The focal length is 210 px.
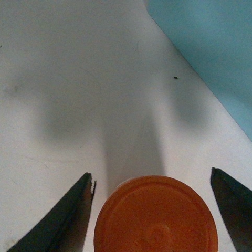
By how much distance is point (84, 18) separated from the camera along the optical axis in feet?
0.614

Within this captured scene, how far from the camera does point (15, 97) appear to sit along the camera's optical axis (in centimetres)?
16.5

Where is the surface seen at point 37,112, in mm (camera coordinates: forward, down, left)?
(162, -11, 69)

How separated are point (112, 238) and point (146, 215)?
0.58 inches

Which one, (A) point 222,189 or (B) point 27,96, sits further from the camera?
(B) point 27,96

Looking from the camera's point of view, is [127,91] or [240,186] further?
[127,91]

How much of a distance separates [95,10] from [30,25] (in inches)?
2.30

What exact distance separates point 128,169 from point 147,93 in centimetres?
6.4

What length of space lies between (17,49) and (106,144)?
0.112m

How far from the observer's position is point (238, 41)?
0.403 ft

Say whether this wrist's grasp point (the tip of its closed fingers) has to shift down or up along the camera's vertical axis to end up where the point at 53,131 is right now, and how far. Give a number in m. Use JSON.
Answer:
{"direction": "up", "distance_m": 0.019}

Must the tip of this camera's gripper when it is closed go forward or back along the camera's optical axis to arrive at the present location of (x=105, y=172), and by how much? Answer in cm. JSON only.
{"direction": "forward", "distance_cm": 5.4}

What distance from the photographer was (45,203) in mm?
146

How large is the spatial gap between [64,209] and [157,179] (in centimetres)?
3.5

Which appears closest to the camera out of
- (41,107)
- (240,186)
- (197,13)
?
(240,186)

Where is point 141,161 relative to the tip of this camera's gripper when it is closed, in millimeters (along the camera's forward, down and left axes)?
(59, 3, -4)

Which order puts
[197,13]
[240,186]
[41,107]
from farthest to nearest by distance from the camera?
1. [41,107]
2. [197,13]
3. [240,186]

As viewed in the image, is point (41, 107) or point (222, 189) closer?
point (222, 189)

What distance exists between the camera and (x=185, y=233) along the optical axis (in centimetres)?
7.5

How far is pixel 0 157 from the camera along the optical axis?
15.2 centimetres

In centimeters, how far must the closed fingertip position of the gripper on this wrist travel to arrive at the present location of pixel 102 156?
6.3

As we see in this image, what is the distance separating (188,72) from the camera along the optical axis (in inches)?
7.26

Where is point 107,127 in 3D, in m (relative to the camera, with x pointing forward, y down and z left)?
(0.163, 0.001, 0.014)

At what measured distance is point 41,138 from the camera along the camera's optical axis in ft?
0.517

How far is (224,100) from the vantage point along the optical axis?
0.171 m

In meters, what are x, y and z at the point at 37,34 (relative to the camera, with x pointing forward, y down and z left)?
(0.181, -0.080, 0.077)

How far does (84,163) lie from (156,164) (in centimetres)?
5.4
